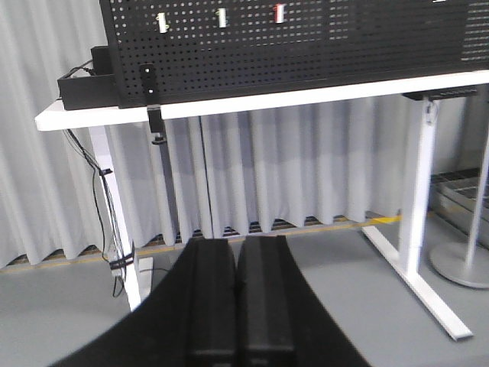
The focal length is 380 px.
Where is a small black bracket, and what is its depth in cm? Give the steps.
Pixel: (147, 69)
Endpoints: (146, 64), (159, 143)
Size in the image = √((159 − 146)² + (143 − 64)²) = 80 px
Physical size ≈ 17.9 cm
Depth = focal length × physical size / size in the image = 380 × 17.9 / 80 = 85.0 cm
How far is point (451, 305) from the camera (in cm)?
136.1
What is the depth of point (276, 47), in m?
0.86
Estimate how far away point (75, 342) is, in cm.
131.4
